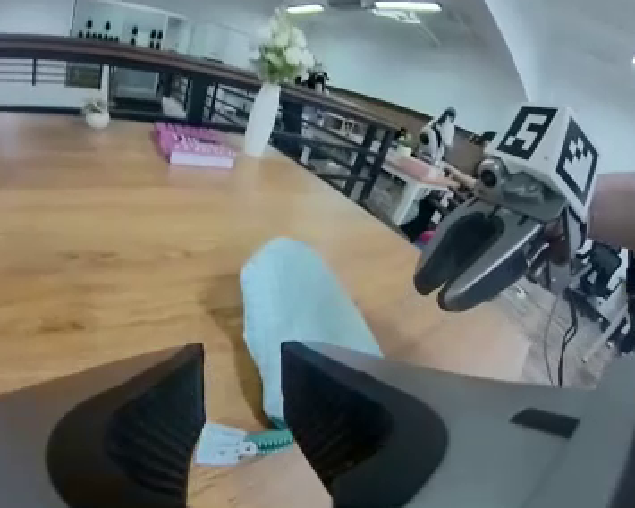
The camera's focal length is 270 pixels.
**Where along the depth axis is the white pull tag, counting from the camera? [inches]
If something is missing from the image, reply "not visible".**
6.6 inches

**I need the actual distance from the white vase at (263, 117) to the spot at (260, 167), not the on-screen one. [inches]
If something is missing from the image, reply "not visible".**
5.9 inches

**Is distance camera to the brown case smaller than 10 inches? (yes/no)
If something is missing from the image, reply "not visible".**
not visible

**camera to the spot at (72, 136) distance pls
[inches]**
15.6 inches

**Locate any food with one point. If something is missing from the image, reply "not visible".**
not visible

